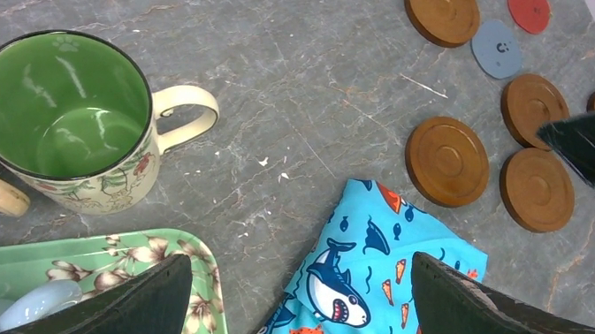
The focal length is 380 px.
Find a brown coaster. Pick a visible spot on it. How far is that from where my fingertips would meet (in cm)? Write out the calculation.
Where the fingertips would meet: at (299, 261), depth ~ 14.9 cm
Brown coaster: at (445, 152), depth ~ 44.7 cm
Ahead = object depth - fingertip depth = 44.7 - 14.9 = 29.8 cm
Right of the fingertips ~ 16.8 cm
Down from the fingertips ~ -9.0 cm
Straight-line distance = sqrt(ahead**2 + right**2 + down**2) = sqrt(29.8**2 + 16.8**2 + (-9.0)**2) = 35.4 cm
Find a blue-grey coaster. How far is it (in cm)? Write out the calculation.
Location: (497, 52)
Edges: (482, 23), (509, 76)
Apparent span = sqrt((509 - 482)**2 + (76 - 23)**2) = 59 px
Actual span ~ 8.2 cm
Depth = focal length * actual span / apparent span = 380 * 8.2 / 59 = 52.8 cm
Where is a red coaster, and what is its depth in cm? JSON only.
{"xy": [530, 19], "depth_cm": 55.4}
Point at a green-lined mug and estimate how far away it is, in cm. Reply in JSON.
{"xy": [67, 110], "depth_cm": 30.6}
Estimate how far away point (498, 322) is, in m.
0.081
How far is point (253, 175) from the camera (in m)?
0.379
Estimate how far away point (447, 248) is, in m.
0.373
